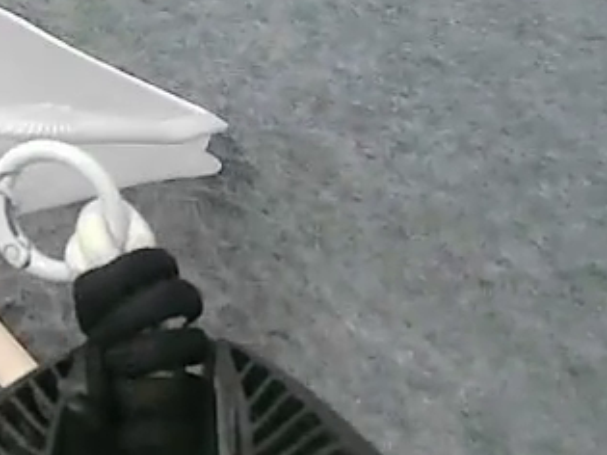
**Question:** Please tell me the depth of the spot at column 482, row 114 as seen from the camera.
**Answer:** It's about 43.0 centimetres away.

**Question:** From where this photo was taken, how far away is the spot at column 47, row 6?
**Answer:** The camera is 40.0 centimetres from the spot at column 47, row 6.

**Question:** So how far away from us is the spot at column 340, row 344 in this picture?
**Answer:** Depth: 32.2 centimetres.

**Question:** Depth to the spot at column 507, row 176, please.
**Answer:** 40.6 centimetres from the camera.

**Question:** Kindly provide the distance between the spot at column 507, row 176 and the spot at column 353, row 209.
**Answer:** Around 8.2 centimetres, point to point.

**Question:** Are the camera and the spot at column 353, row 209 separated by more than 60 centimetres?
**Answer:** no

